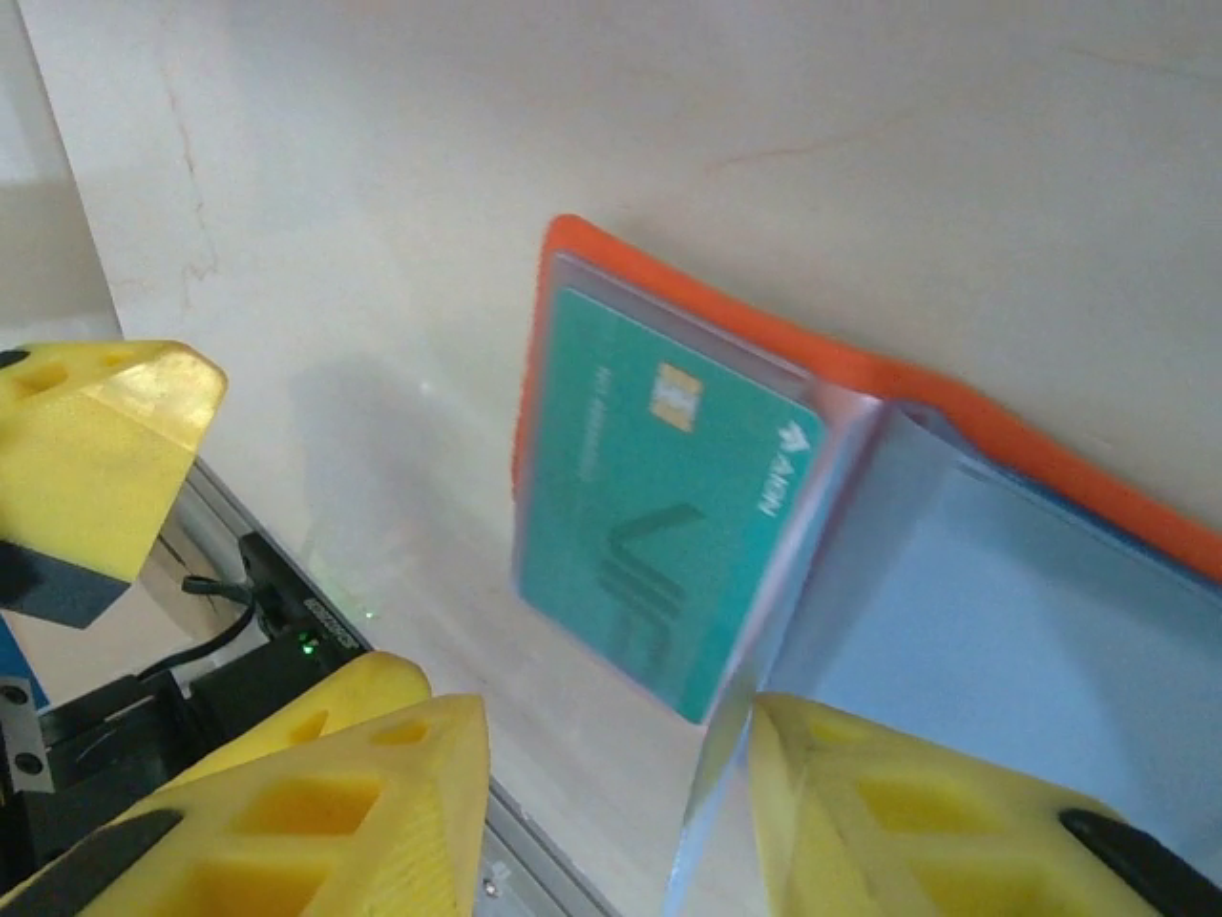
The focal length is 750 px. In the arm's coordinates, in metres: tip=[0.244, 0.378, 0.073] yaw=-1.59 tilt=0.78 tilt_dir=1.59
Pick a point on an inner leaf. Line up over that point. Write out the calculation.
Inner leaf: at (1012, 633)
Going straight down, the gripper lands at: (827, 561)
Error right in the picture ≈ 0.029 m
Error up in the picture ≈ 0.001 m
Picture right, in the arm's axes = (cos(yaw), sin(yaw)) = (cos(-1.59), sin(-1.59)) = (-0.019, -1.000)
Picture up, in the arm's axes = (-sin(yaw), cos(yaw)) = (1.000, -0.019)
Move = error right × picture right + error up × picture up = 0.029 × (-0.019, -1.000) + 0.001 × (1.000, -0.019) = (0.000, -0.029) m
New position = tip + move = (0.244, 0.378) + (0.000, -0.029) = (0.244, 0.349) m
Length of the move = √(0.000² + (-0.029)²) = 0.029 m
Lined up already (within 0.02 m)? 0.029 ≥ 0.02, so no
